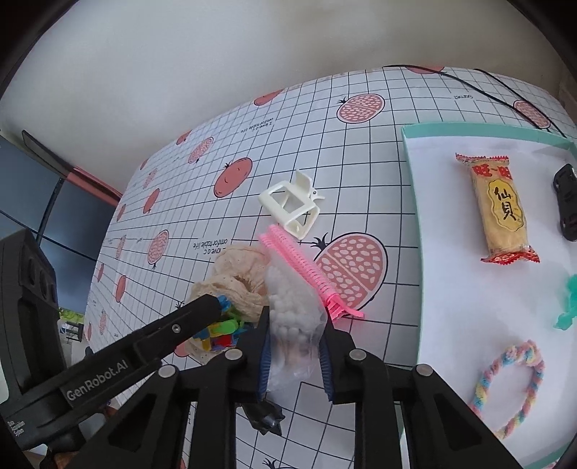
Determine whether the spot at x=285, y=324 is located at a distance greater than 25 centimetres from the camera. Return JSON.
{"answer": false}
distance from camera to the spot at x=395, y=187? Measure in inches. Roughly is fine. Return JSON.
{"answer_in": 7}
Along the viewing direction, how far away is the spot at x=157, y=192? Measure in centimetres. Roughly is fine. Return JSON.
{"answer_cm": 43}
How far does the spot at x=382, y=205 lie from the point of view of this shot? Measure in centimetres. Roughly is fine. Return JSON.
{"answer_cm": 18}
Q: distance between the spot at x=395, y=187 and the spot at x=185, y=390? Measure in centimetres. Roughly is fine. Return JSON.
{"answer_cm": 20}
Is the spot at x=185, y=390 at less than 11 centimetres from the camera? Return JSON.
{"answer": true}
